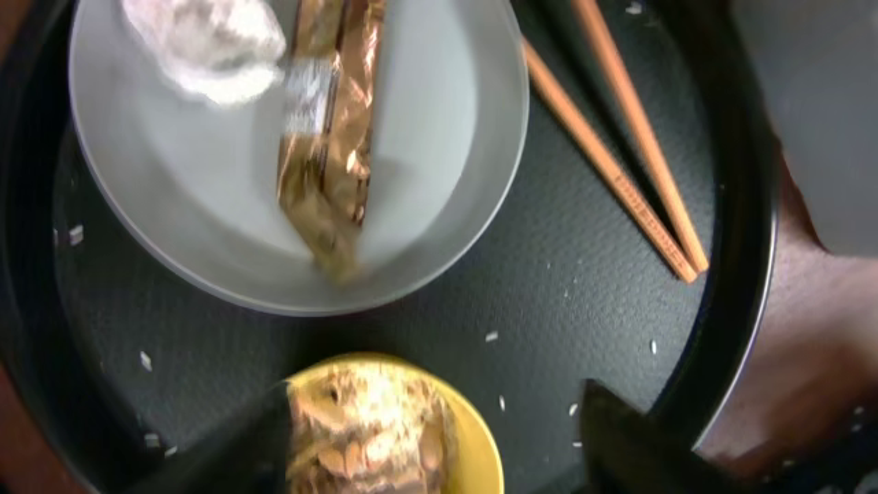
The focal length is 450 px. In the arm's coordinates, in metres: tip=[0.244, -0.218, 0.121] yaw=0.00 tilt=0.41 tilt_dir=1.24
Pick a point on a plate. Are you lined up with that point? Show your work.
Plate: pixel (181, 155)
Where the gripper would land: (401, 297)
Offset right in the image ~ -0.099 m
Offset up in the image ~ 0.066 m
Image right, in the arm's axes = (cos(yaw), sin(yaw)) = (cos(0.00), sin(0.00)) = (1.000, 0.000)
Image up, in the arm's axes = (-sin(yaw), cos(yaw)) = (0.000, 1.000)
Move = offset right * image right + offset up * image up = -0.099 * (1.000, 0.000) + 0.066 * (0.000, 1.000) = (-0.099, 0.066) m
Target = tip + move = (0.244, -0.218) + (-0.099, 0.066) = (0.145, -0.152) m
Distance to move = sqrt((-0.099)**2 + 0.066**2) = 0.119 m
Lined up (within 0.02 m)? 0.119 >= 0.02, so no
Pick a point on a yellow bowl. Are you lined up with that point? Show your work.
Yellow bowl: pixel (476, 472)
Where the gripper would land: (401, 297)
Offset right in the image ~ 0.033 m
Offset up in the image ~ -0.075 m
Image right, in the arm's axes = (cos(yaw), sin(yaw)) = (cos(0.00), sin(0.00)) = (1.000, 0.000)
Image up, in the arm's axes = (-sin(yaw), cos(yaw)) = (0.000, 1.000)
Move = offset right * image right + offset up * image up = 0.033 * (1.000, 0.000) + (-0.075) * (0.000, 1.000) = (0.033, -0.075) m
Target = tip + move = (0.244, -0.218) + (0.033, -0.075) = (0.277, -0.293) m
Distance to move = sqrt(0.033**2 + (-0.075)**2) = 0.082 m
Lined up (within 0.02 m)? 0.082 >= 0.02, so no
